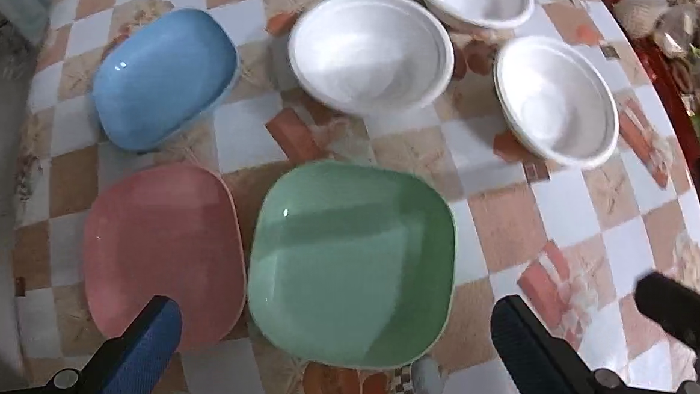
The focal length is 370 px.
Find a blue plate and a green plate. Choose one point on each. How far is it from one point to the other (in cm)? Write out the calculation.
Blue plate: pixel (175, 70), depth: about 32.4 cm
Green plate: pixel (352, 254), depth: about 27.4 cm
Offset in the image plane: about 23.8 cm
Depth offset = 32.4 - 27.4 = 5.0 cm
Straight-line distance = sqrt(offset in the image plane^2 + depth offset^2) = sqrt(23.8^2 + 5.0^2) = 24.3 cm
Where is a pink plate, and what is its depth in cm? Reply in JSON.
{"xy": [162, 233], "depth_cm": 27.1}
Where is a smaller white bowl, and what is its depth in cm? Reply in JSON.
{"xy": [559, 107], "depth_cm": 30.8}
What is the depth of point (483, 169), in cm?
29.1
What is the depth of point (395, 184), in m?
0.28
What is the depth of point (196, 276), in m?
0.26
